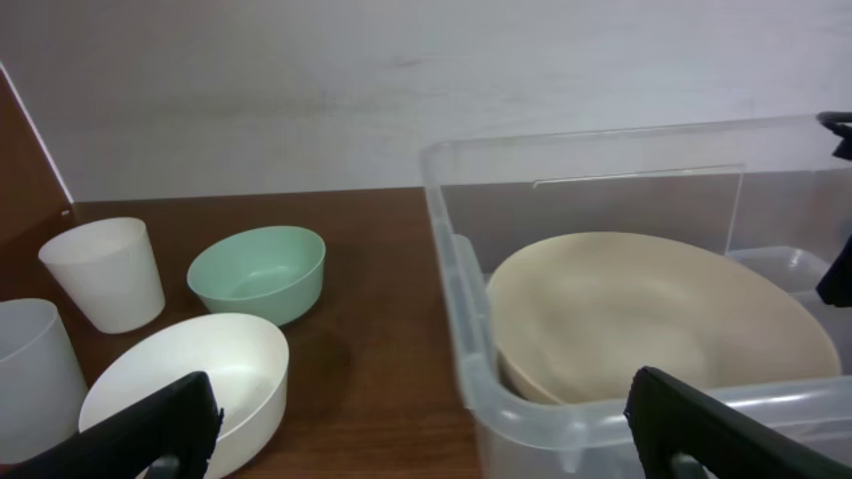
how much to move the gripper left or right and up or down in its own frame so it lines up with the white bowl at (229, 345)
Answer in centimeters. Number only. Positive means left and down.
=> [14.5, 13.5]
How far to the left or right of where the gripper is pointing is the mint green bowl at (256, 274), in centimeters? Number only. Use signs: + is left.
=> 17.2
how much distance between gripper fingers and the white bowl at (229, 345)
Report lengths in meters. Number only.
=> 0.266
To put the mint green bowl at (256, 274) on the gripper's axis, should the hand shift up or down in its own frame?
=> down
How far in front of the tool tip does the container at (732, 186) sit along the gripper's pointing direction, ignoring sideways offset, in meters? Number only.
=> 0.300
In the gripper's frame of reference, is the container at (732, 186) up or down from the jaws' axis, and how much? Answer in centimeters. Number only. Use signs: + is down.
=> 5.5
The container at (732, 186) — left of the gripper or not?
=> no
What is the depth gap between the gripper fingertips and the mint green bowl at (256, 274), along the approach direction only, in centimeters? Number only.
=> 30.1
